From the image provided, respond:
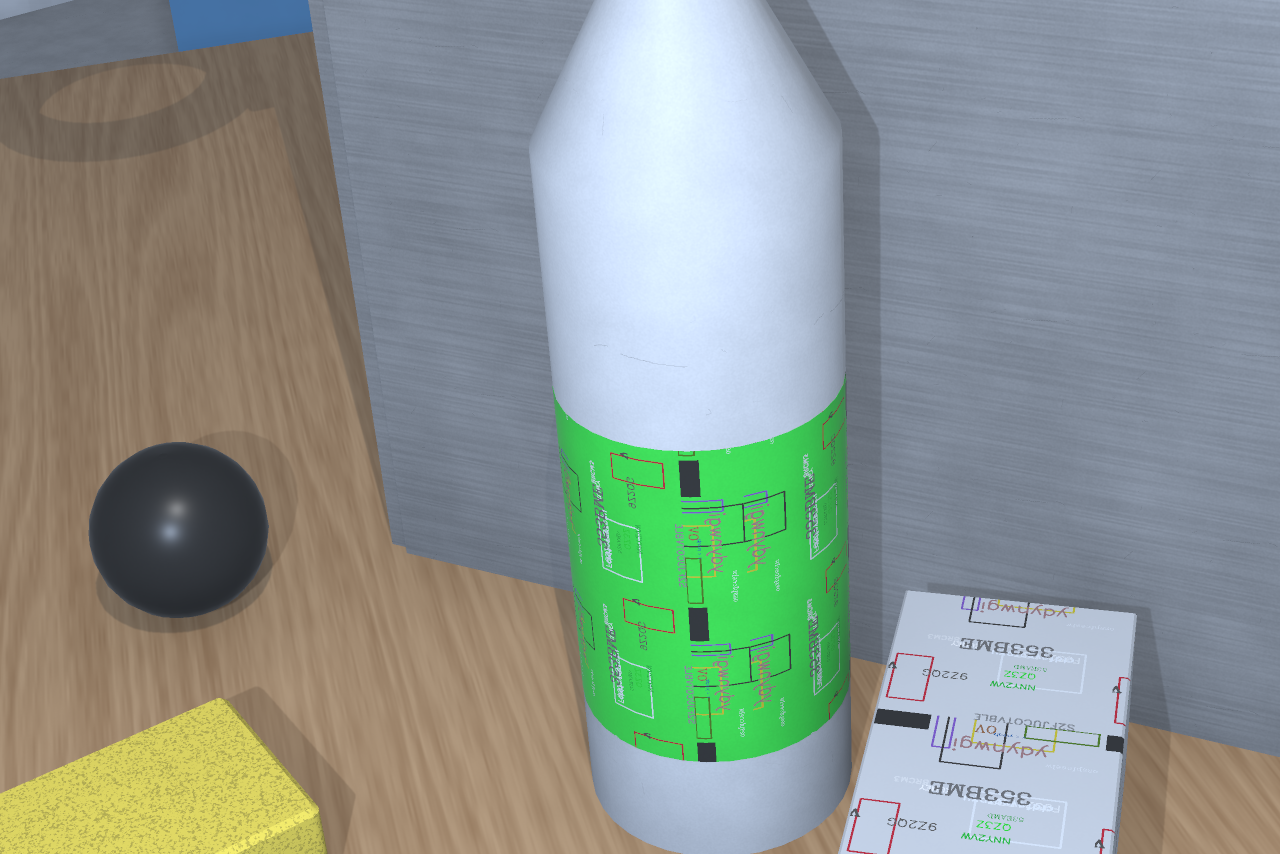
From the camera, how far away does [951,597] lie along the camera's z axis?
26.35 inches

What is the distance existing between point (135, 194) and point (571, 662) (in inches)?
19.55

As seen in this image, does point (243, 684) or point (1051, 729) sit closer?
point (1051, 729)

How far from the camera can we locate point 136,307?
1023 mm

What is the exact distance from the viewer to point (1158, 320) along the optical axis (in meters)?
0.632

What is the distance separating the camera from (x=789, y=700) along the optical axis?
646 mm

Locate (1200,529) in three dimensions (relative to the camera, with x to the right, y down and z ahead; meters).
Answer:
(0.178, 0.033, 0.664)

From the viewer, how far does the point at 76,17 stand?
12.727 ft

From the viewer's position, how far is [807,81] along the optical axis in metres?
0.571

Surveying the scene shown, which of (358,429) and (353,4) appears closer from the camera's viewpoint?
(353,4)

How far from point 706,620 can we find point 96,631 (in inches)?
11.35

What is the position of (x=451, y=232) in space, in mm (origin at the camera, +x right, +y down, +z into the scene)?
(-66, -68, 736)

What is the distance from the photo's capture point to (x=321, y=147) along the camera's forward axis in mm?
1173

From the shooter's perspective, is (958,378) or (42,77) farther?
(42,77)

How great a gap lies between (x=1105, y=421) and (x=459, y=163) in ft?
0.770

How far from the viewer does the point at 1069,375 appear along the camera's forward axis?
0.656 m
